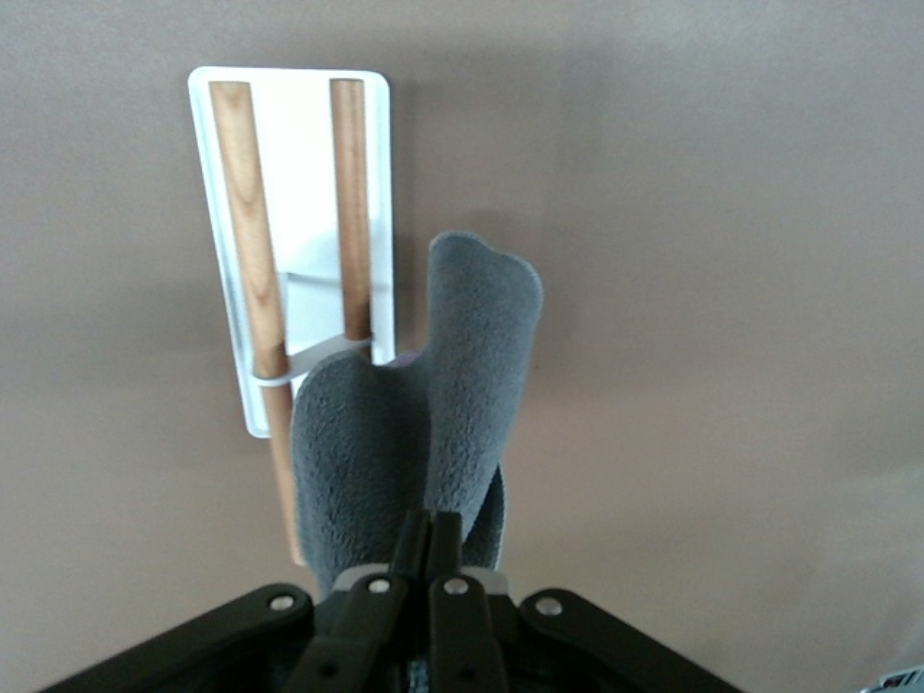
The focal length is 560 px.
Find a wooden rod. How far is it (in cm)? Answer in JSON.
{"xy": [348, 100], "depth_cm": 22.7}
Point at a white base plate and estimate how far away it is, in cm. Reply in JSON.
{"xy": [290, 97], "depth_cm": 31.0}
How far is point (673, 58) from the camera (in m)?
0.352
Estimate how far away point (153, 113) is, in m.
0.304
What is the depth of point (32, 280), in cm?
32.9
